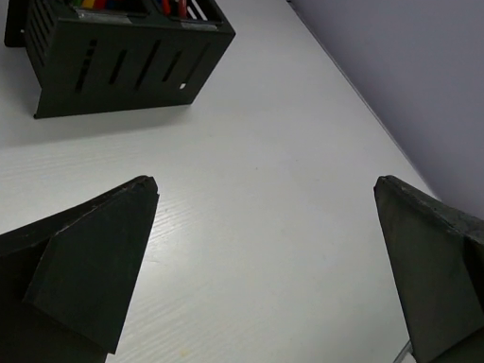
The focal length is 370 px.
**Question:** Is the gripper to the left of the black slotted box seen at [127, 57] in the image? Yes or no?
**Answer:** No

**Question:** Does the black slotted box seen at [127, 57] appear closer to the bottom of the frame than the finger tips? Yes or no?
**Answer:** No

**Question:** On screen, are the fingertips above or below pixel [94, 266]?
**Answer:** Above

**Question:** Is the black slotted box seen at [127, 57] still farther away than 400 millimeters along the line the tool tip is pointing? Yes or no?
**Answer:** No

